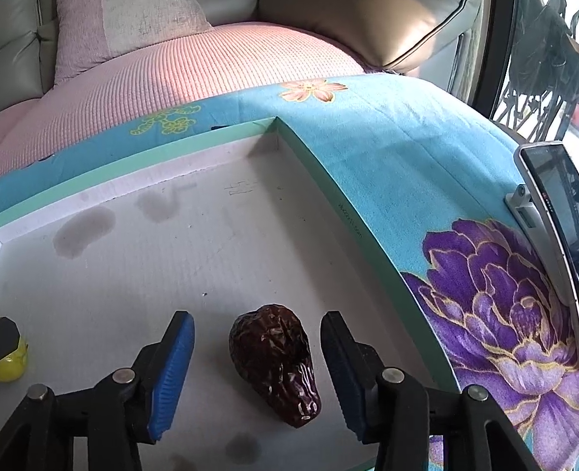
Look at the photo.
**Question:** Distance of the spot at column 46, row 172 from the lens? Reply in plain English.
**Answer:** That's 10.1 inches.

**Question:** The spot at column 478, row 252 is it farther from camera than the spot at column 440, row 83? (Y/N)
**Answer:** N

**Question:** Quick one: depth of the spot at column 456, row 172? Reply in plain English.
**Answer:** I'd say 8.9 inches.

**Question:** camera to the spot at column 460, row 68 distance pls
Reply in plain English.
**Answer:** That's 18.9 inches.

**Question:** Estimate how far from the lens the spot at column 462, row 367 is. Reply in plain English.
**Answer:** It's about 5.2 inches away.

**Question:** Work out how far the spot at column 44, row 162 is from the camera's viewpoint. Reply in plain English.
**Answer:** Around 10.7 inches.

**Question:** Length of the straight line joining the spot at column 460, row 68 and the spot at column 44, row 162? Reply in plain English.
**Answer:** Approximately 28.9 inches.

